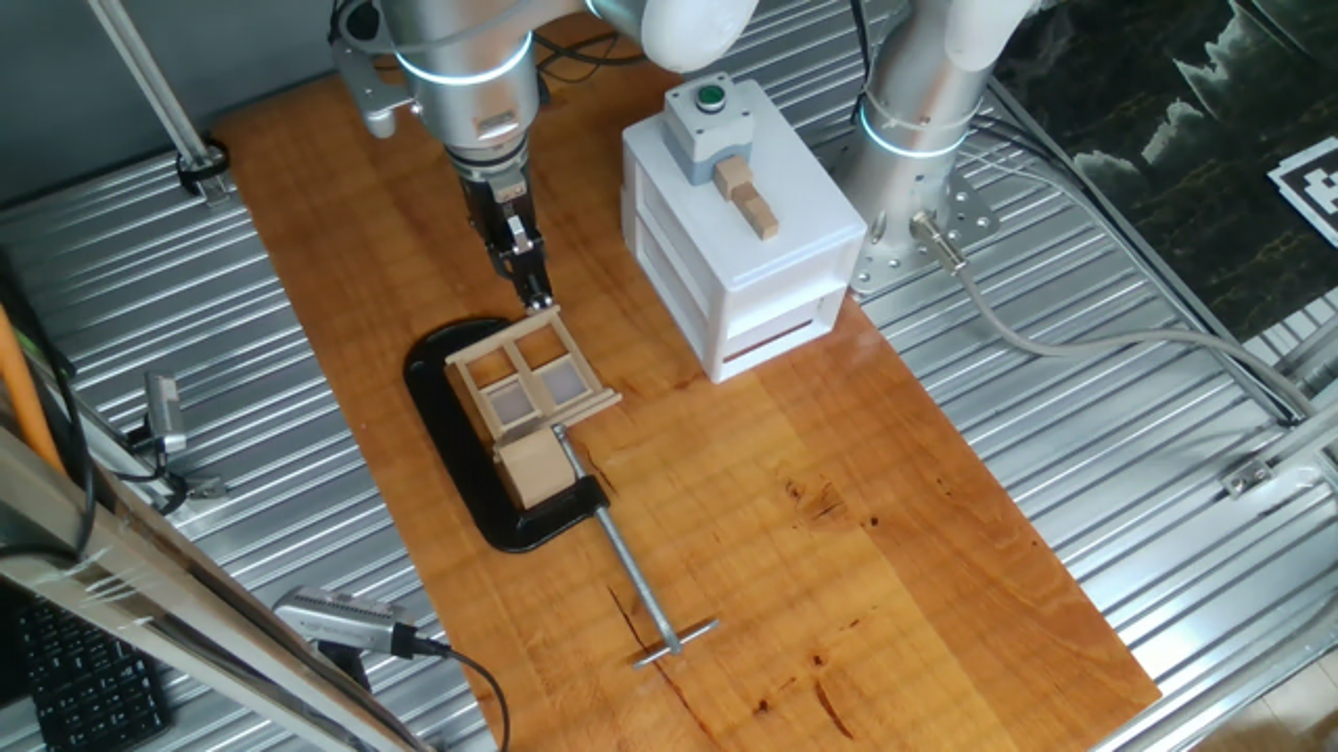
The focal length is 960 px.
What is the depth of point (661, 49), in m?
0.64
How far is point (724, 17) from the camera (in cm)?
64.1
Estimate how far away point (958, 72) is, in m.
0.97
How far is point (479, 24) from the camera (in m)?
0.65
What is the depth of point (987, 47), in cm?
95.2
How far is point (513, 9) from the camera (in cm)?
65.9
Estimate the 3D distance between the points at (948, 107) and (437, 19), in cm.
59.3
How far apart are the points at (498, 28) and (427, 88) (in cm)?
7.9
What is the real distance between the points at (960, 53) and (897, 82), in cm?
8.3
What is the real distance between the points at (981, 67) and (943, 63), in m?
0.05
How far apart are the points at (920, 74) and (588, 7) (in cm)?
44.8
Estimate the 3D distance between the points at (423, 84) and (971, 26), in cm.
51.9
